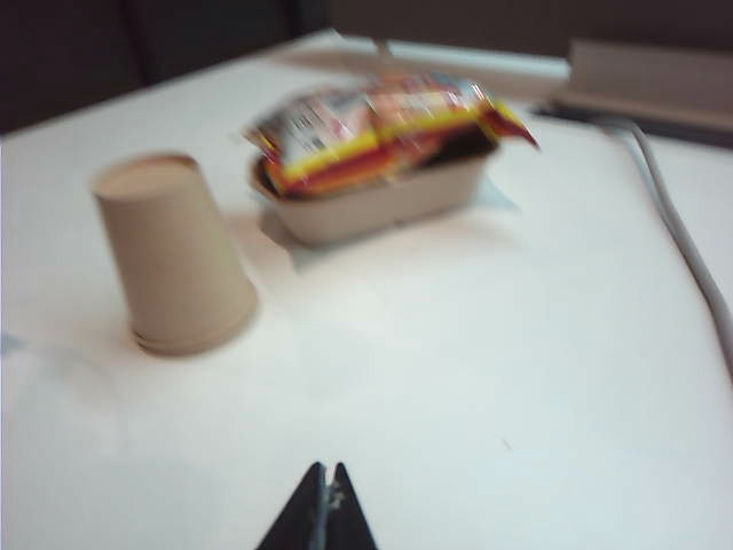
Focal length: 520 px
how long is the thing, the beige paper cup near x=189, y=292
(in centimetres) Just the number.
11.0
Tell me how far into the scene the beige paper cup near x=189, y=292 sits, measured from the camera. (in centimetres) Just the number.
27.7
